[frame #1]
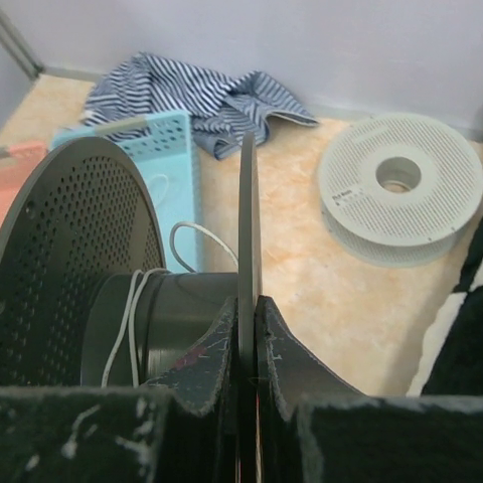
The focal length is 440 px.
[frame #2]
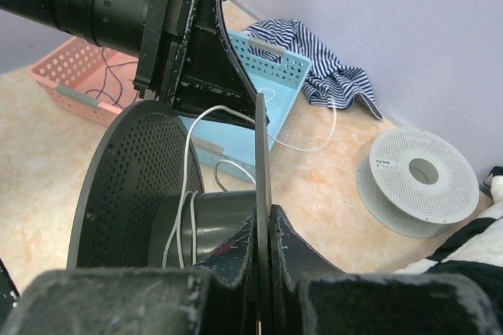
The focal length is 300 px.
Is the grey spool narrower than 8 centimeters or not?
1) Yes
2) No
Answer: 2)
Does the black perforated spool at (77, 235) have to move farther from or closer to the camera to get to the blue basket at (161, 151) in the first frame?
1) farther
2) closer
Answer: 1)
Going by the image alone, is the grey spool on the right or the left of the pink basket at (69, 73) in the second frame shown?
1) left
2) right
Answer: 2)
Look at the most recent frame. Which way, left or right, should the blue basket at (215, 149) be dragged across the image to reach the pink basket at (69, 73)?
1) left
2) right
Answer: 1)
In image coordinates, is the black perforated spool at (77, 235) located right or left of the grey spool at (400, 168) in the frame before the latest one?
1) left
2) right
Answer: 1)
